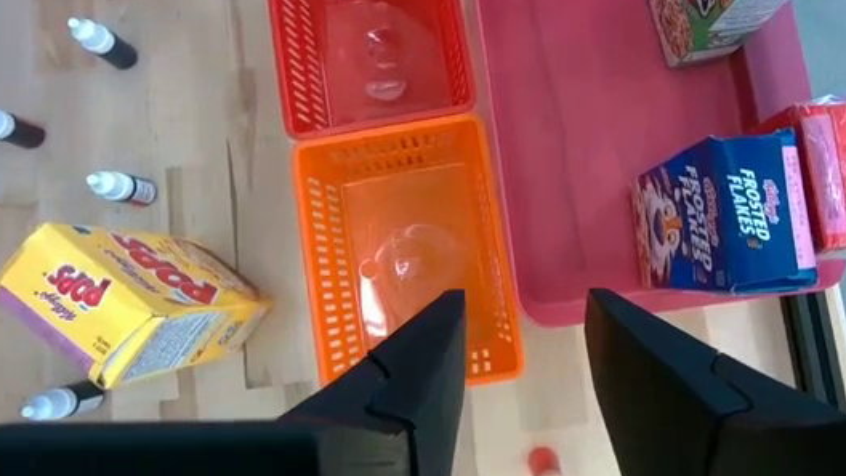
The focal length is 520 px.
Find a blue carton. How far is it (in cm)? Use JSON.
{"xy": [723, 231], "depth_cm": 23.0}
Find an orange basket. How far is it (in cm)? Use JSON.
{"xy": [404, 247], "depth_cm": 35.0}
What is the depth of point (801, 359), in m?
0.34
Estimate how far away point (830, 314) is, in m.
0.33
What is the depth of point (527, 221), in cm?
35.4
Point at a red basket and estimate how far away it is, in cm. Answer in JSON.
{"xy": [370, 31], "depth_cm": 36.8}
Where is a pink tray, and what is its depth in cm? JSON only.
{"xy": [571, 133], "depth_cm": 36.1}
